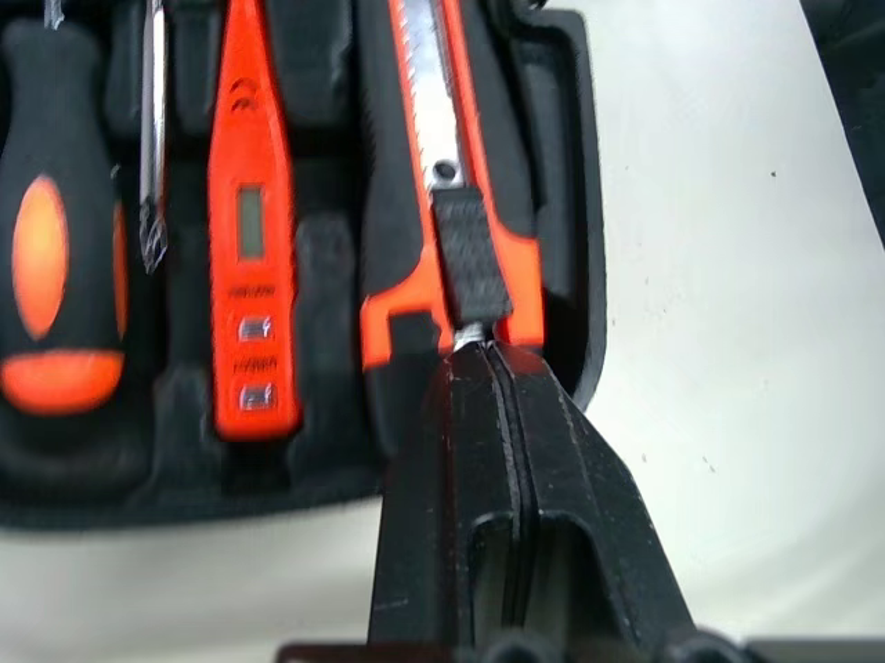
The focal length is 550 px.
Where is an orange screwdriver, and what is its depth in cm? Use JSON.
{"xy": [248, 264], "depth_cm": 10.9}
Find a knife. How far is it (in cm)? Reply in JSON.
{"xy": [451, 181], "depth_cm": 11.2}
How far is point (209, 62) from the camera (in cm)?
11.5
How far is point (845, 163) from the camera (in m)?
0.153
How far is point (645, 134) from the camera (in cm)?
14.5
